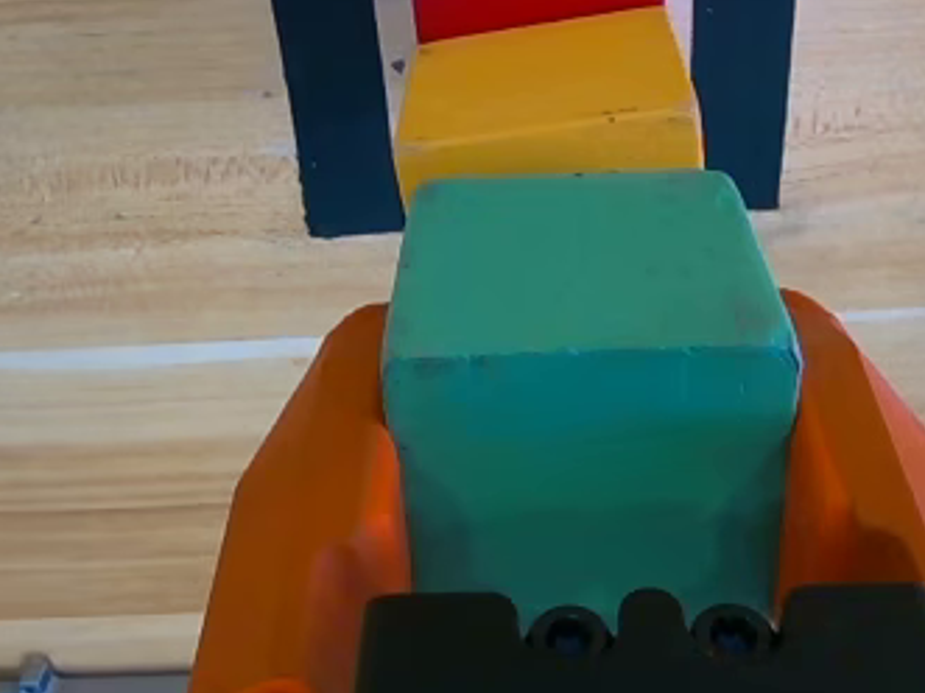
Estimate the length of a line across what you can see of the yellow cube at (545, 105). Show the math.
Actual size ≈ 4.0 cm
Endpoints: (397, 130), (689, 82)
Size in pixels = sqrt((689 - 397)^2 + (130 - 82)^2) = 296 px
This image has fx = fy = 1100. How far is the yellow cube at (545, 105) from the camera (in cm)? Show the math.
Depth = focal length * actual size / size in pixels = 1100 * 4.0 / 296 = 14.9 cm
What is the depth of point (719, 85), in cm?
22.3
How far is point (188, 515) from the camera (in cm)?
28.7
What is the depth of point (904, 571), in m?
0.094
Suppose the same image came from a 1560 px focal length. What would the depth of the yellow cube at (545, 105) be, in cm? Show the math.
Depth = focal length * actual size / size in pixels = 1560 * 4.0 / 296 = 21.1 cm
